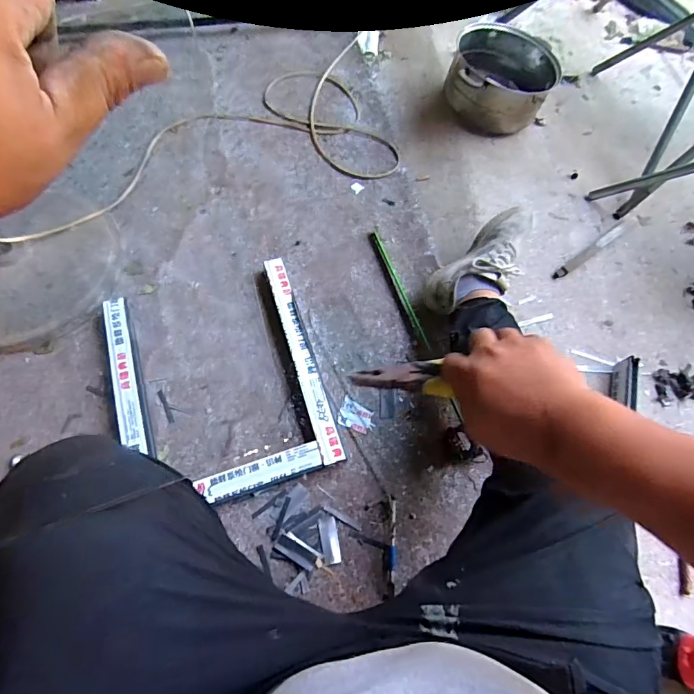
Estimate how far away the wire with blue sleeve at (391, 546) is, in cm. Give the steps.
Opposite edges: (392, 497), (391, 596)
Real size ≈ 17.9 cm
Size in pixels = √((392 − 391)² + (596 − 497)²) = 99 px
Focal length ≈ 440 px
Distance = focal length × real size ÷ size in pixels = 440 × 17.9 ÷ 99 = 79.6 cm
